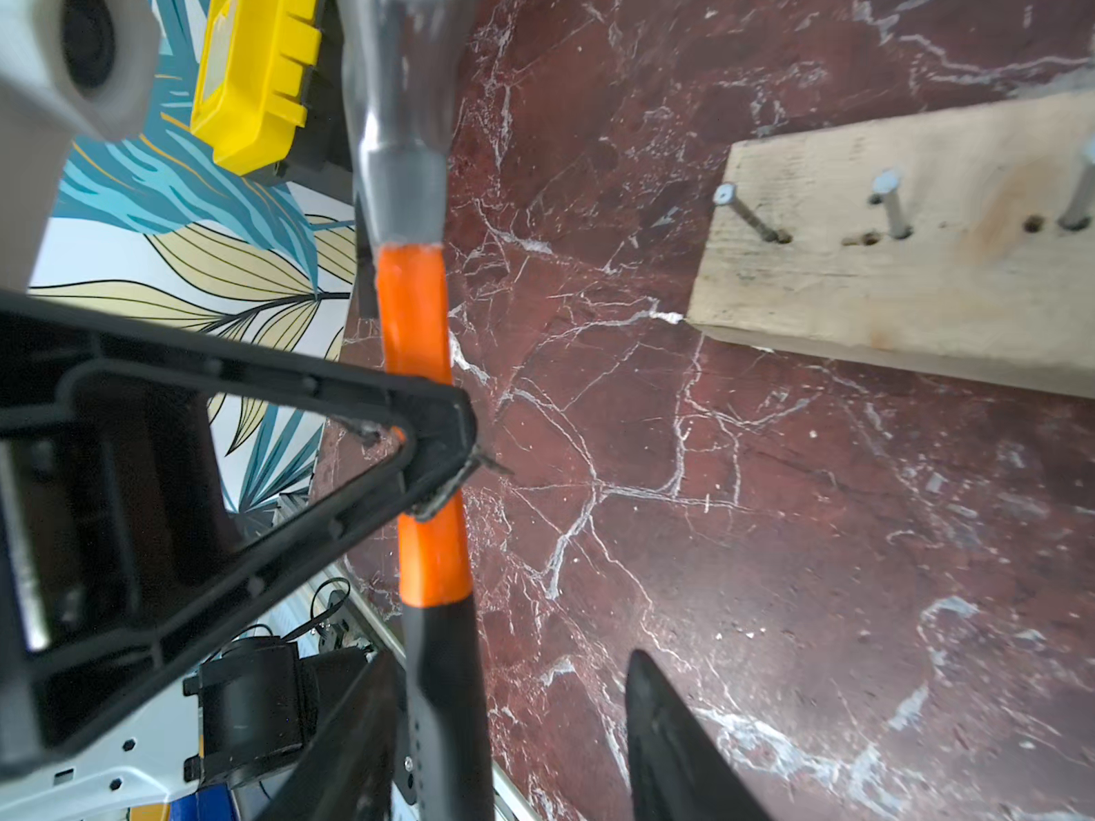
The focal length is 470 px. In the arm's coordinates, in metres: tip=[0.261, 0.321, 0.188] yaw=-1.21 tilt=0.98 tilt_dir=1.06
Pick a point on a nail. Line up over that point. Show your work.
Nail: at (888, 182)
Where the gripper would land: (771, 591)
Offset right in the image ≈ 0.068 m
Offset up in the image ≈ 0.125 m
Image right, in the arm's axes = (cos(yaw), sin(yaw)) = (cos(-1.21), sin(-1.21)) = (0.353, -0.936)
Image up, in the arm's axes = (-sin(yaw), cos(yaw)) = (0.936, 0.353)
Move = offset right * image right + offset up * image up = 0.068 * (0.353, -0.936) + 0.125 * (0.936, 0.353) = (0.141, -0.020) m
New position = tip + move = (0.261, 0.321) + (0.141, -0.020) = (0.402, 0.301) m
Distance to move = sqrt(0.141^2 + (-0.020)^2) = 0.142 m
Already lined up (within 0.02 m)? 0.142 >= 0.02, so no
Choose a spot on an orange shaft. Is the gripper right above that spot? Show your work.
Orange shaft: at (432, 565)
Where the gripper would land: (771, 591)
Offset right in the image ≈ -0.011 m
Offset up in the image ≈ 0.019 m
Image right, in the arm's axes = (cos(yaw), sin(yaw)) = (cos(-1.21), sin(-1.21)) = (0.353, -0.936)
Image up, in the arm's axes = (-sin(yaw), cos(yaw)) = (0.936, 0.353)
Move = offset right * image right + offset up * image up = -0.011 * (0.353, -0.936) + 0.019 * (0.936, 0.353) = (0.014, 0.017) m
New position = tip + move = (0.261, 0.321) + (0.014, 0.017) = (0.275, 0.338) m
Distance to move = sqrt(0.014^2 + 0.017^2) = 0.022 m
Lined up (within 0.02 m)? 0.022 >= 0.02, so no
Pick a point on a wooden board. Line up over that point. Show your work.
Wooden board: at (980, 300)
Where the gripper would land: (771, 591)
Offset right in the image ≈ 0.085 m
Offset up in the image ≈ 0.094 m
Image right, in the arm's axes = (cos(yaw), sin(yaw)) = (cos(-1.21), sin(-1.21)) = (0.353, -0.936)
Image up, in the arm's axes = (-sin(yaw), cos(yaw)) = (0.936, 0.353)
Move = offset right * image right + offset up * image up = 0.085 * (0.353, -0.936) + 0.094 * (0.936, 0.353) = (0.118, -0.046) m
New position = tip + move = (0.261, 0.321) + (0.118, -0.046) = (0.379, 0.275) m
Distance to move = sqrt(0.118^2 + (-0.046)^2) = 0.127 m
Already lined up (within 0.02 m)? 0.127 >= 0.02, so no
